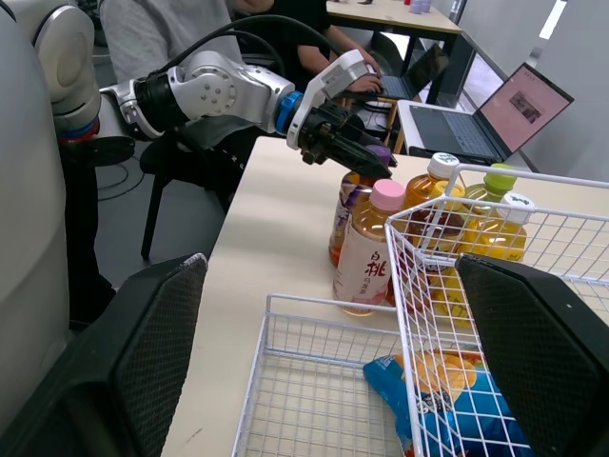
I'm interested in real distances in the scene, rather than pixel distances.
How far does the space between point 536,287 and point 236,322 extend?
36.5 cm

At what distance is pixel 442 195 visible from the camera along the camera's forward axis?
26.0cm

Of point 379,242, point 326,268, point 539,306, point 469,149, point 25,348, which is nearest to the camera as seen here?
point 539,306

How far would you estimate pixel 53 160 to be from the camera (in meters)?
0.28

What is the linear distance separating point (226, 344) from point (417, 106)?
1.31 m

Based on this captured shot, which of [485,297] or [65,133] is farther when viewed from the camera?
[65,133]

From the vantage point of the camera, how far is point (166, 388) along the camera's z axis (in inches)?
2.90

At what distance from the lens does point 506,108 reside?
126.7 cm

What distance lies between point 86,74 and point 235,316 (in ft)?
0.91

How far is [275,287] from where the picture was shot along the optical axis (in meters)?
0.45

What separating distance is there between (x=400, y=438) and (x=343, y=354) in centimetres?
10.2

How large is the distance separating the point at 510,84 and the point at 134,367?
5.079ft

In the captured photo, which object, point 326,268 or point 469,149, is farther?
point 469,149

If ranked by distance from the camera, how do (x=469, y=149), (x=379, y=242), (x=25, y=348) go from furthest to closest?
(x=469, y=149) → (x=379, y=242) → (x=25, y=348)

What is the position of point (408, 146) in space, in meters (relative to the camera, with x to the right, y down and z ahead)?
(0.325, -0.268, 1.148)

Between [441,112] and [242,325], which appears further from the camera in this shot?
[441,112]

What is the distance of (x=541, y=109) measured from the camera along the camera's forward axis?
1.14 meters

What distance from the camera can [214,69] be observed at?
1.279 feet

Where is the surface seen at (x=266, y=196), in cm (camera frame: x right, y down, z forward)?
(-5.9, -5.7, 59.6)

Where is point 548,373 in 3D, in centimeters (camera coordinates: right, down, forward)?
(4.5, 2.6, 6.8)

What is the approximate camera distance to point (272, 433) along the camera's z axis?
326 millimetres

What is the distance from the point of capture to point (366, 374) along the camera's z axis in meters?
0.36

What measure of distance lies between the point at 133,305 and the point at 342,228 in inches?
15.09
